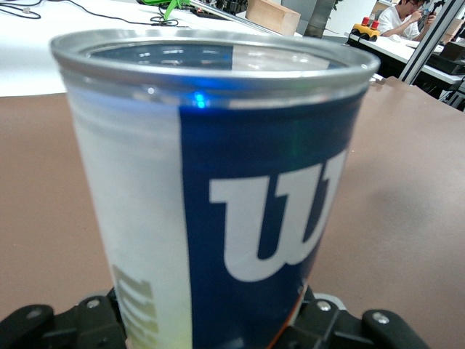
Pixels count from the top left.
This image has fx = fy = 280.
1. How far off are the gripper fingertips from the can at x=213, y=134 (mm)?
125 millimeters
